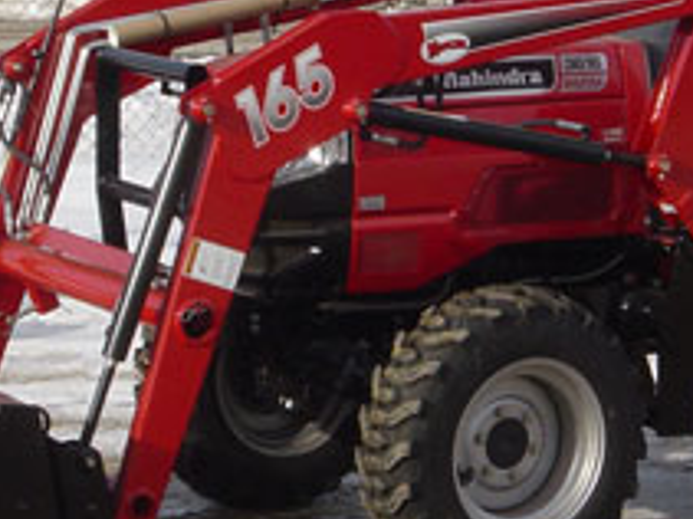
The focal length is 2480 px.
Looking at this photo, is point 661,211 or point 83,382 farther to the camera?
point 83,382

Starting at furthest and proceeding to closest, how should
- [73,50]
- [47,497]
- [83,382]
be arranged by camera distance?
[83,382] > [73,50] > [47,497]

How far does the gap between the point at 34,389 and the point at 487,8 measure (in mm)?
2956

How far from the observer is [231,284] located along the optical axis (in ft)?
16.8

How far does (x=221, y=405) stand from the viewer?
20.2ft

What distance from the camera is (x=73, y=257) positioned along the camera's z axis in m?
5.73

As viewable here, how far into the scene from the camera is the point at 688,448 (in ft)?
23.5

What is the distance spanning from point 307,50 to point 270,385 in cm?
131

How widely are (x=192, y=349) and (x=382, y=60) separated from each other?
74 cm

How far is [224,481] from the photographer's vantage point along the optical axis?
621 cm

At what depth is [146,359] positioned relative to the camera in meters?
5.72

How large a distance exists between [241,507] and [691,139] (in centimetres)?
153

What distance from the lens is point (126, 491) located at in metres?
5.10

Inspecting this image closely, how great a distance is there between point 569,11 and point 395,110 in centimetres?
50

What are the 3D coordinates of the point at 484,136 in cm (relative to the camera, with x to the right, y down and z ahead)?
(30, -27, 547)

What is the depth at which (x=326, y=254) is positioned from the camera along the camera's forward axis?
5.54m

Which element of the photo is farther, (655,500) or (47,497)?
(655,500)

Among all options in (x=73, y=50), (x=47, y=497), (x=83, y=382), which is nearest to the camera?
(x=47, y=497)

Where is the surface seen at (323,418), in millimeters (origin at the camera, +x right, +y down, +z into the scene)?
(-59, 409, 6365)

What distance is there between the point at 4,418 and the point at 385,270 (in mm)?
1052

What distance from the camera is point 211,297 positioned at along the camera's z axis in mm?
5107

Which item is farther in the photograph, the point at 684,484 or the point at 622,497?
the point at 684,484

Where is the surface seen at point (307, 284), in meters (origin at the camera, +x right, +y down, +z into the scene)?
(-0.09, 0.06, 5.60)
